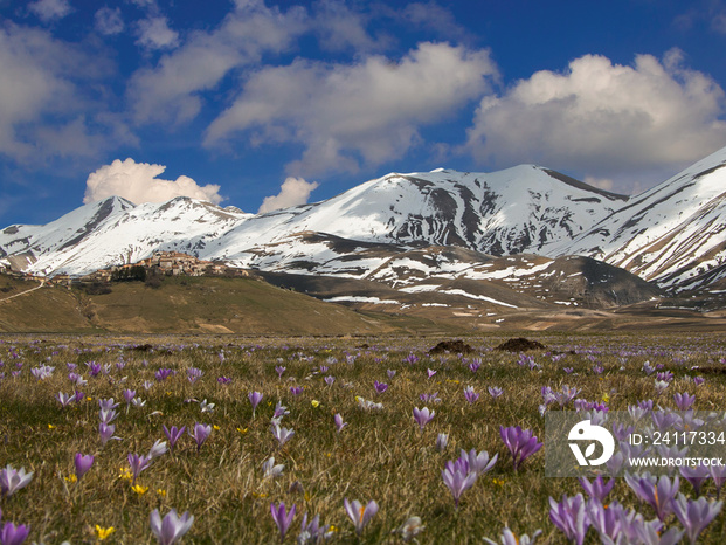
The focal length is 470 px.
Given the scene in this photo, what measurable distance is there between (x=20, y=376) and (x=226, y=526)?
8723 millimetres

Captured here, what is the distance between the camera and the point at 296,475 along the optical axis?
3423mm

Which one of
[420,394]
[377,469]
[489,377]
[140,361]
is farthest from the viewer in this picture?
[140,361]

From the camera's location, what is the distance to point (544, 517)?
8.83 ft

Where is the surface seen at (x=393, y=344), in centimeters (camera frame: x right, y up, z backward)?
(192, -458, -2987)

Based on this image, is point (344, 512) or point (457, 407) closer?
point (344, 512)

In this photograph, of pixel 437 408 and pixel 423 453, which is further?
pixel 437 408

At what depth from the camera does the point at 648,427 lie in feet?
14.2

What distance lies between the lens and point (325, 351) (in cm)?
1800

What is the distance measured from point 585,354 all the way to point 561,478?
13611 mm

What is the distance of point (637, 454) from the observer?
10.3 feet

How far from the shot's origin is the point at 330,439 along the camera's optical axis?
445cm

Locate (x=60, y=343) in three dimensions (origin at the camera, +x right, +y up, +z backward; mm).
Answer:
(-16692, -3937, -25987)

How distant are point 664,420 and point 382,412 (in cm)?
286

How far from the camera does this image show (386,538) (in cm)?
233

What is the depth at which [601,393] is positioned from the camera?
6988mm

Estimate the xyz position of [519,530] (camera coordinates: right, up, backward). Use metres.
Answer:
(0.86, -1.42, -2.60)

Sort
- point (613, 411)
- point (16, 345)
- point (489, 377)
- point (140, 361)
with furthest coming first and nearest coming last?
1. point (16, 345)
2. point (140, 361)
3. point (489, 377)
4. point (613, 411)

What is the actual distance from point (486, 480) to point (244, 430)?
7.64 feet

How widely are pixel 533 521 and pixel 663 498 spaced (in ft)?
2.33

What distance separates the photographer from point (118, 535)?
2.41 metres

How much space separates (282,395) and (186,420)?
1.65 metres

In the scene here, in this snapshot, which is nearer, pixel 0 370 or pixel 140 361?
pixel 0 370
